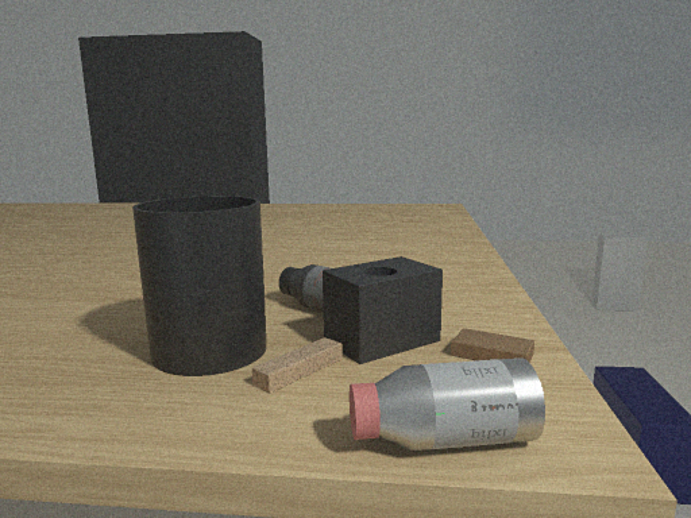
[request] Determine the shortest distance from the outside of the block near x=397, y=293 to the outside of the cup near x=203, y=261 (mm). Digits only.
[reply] 48
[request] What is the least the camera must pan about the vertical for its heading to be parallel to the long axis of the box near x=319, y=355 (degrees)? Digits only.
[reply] 43
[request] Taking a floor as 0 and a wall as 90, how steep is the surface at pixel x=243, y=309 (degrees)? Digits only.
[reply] 89
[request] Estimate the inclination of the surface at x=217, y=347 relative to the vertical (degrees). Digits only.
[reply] 1
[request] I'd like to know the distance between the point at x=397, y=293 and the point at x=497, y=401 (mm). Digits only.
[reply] 146
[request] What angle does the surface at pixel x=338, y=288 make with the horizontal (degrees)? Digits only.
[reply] 90
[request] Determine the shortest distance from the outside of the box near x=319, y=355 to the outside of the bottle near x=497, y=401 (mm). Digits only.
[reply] 74
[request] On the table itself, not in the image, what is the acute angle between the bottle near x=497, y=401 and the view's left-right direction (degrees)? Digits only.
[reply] 7
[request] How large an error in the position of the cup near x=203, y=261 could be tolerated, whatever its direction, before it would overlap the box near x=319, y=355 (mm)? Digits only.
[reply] 29
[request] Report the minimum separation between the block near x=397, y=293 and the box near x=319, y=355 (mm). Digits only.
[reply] 7
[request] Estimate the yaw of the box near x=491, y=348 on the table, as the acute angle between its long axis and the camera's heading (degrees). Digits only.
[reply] 61
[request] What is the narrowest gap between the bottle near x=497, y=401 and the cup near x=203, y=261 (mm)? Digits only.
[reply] 122
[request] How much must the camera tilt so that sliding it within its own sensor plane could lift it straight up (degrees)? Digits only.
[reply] 14
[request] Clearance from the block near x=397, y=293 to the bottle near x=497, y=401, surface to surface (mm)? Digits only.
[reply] 85
